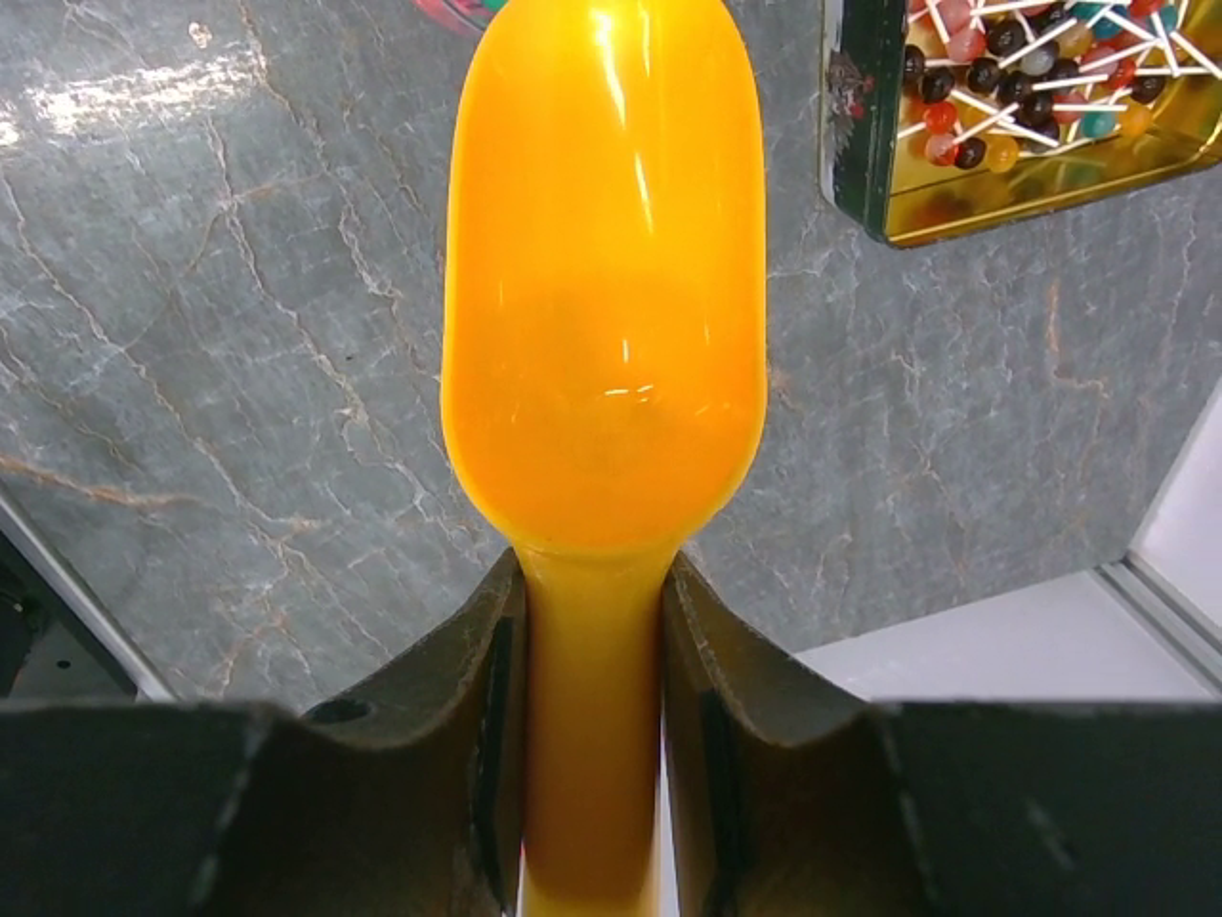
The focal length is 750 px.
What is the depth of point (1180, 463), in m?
0.557
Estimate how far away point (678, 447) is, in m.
0.122
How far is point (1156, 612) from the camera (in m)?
0.615
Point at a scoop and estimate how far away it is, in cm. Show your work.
Position in the image: (602, 287)
Edges: (449, 458), (753, 458)
Apparent size = 753 − 449 = 304 px
Physical size ≈ 5.2 cm
Distance from the camera = focal length × physical size / apparent size = 750 × 5.2 / 304 = 12.8 cm
